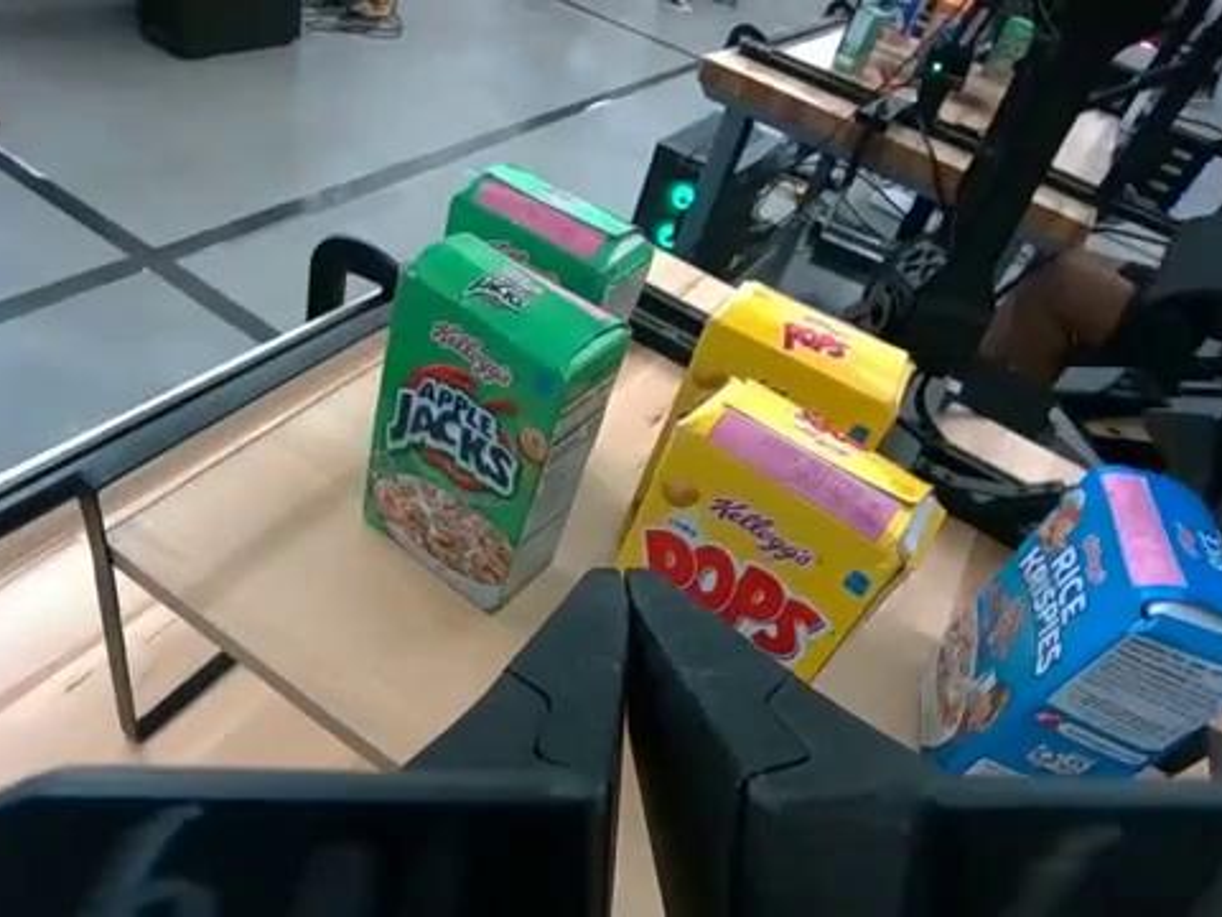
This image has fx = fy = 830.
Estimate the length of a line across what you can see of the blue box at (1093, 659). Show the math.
Real span: about 8.1 cm
Edges: (1003, 568), (1177, 743)
Span in pixels = sqrt((1177 - 1003)^2 + (743 - 568)^2) = 247 px
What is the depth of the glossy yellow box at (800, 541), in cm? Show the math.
Real span: about 7.3 cm
Edges: (663, 456), (882, 592)
Span in pixels = sqrt((882 - 663)^2 + (592 - 456)^2) = 258 px
Depth = focal length * real span / span in pixels = 830 * 7.3 / 258 = 23.5 cm
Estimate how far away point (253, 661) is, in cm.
29.5
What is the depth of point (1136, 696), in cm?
24.9
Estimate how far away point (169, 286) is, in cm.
220.3
